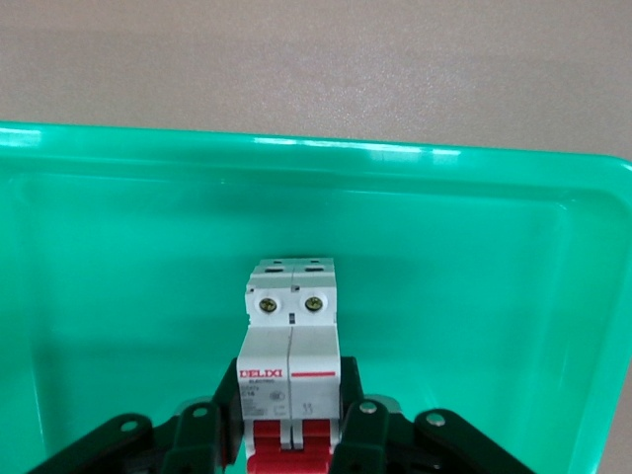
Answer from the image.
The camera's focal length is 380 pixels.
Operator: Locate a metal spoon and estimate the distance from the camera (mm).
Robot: I can't tell, because I don't see any metal spoon.
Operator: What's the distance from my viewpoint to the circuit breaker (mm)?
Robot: Its depth is about 130 millimeters.
